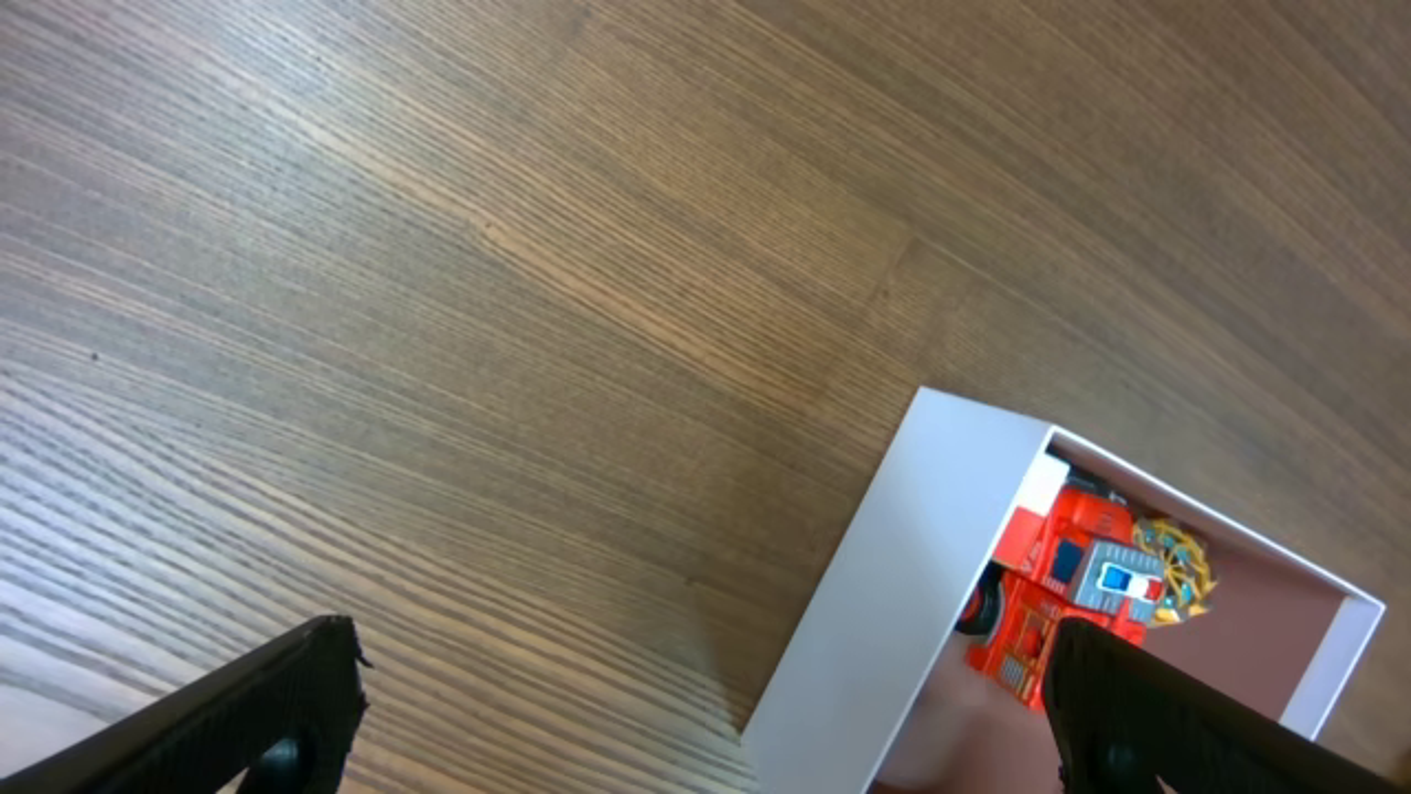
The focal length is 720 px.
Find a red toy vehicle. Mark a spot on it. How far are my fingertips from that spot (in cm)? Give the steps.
Where the fingertips would meet: pixel (700, 652), depth ≈ 9.5 cm
Red toy vehicle: pixel (1070, 572), depth ≈ 29.5 cm
Ahead = object depth - fingertip depth = 29.5 - 9.5 = 20.0 cm
Right of the fingertips ≈ 15.1 cm
Down from the fingertips ≈ 3.8 cm
Distance = √(ahead² + right² + down²) = √(20.0² + 15.1² + 3.8²) = 25.3 cm
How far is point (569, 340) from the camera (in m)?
0.292
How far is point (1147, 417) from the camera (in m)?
0.362
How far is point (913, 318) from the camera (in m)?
0.324
